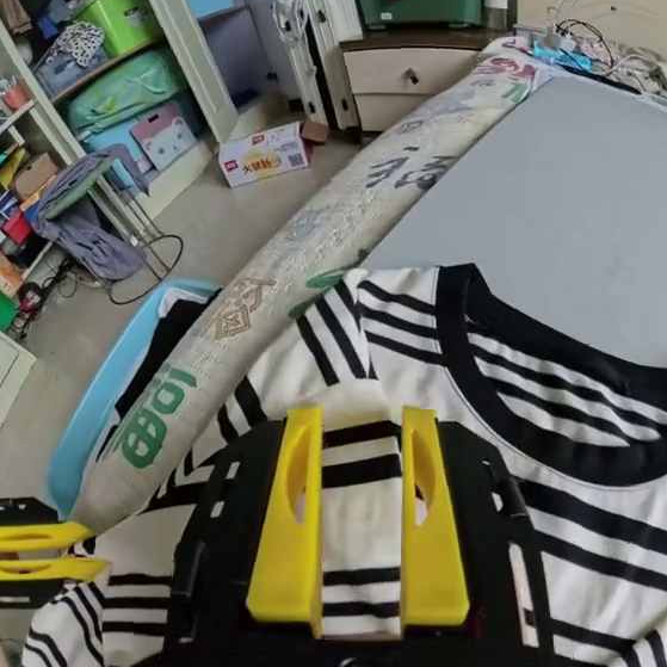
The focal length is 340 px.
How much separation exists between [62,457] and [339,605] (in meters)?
0.793

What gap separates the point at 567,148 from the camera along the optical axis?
41.2 centimetres

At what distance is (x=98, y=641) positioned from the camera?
149mm

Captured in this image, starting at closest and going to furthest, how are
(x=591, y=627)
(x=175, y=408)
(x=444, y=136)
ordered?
(x=591, y=627) → (x=175, y=408) → (x=444, y=136)

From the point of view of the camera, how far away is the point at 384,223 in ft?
1.248

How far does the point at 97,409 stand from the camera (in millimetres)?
695

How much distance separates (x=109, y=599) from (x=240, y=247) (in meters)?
1.453

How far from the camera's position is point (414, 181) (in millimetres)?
429

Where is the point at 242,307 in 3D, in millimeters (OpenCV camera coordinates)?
(-98, -31, 366)

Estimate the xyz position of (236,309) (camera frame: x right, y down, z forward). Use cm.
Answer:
(-10.5, -2.9, 36.9)

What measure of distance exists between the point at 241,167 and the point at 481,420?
6.357 feet

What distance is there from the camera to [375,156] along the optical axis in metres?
0.525

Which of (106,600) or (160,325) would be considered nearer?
(106,600)

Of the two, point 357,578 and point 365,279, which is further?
point 365,279

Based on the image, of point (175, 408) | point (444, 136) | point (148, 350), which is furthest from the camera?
point (148, 350)

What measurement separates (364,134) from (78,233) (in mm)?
1481

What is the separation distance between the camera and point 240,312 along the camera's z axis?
36.2 cm

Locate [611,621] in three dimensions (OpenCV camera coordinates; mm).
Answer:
(160, 151, 100)

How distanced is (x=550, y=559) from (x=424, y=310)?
0.191 metres

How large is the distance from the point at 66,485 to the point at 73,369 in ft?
3.392

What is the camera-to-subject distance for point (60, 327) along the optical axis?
5.370 ft

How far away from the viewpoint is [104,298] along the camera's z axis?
5.288 feet

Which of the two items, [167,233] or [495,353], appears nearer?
[495,353]
